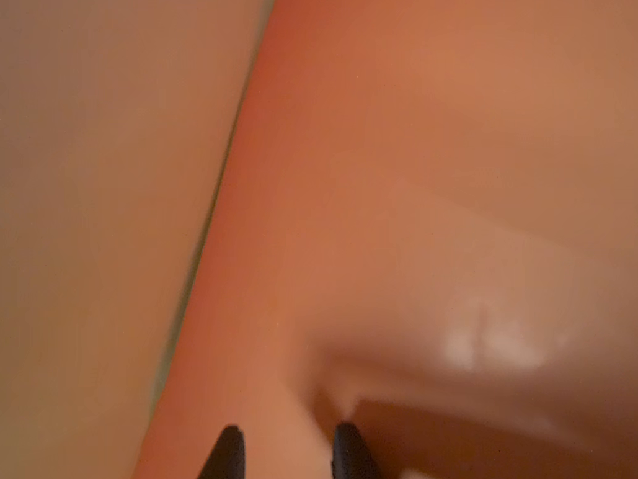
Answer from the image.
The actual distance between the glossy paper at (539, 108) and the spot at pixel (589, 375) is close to 4.3 cm.
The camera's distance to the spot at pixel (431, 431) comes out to 9.3 cm.
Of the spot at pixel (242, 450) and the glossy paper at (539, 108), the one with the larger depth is the spot at pixel (242, 450).
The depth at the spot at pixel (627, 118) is 6.3 cm.
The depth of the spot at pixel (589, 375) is 7.6 cm.
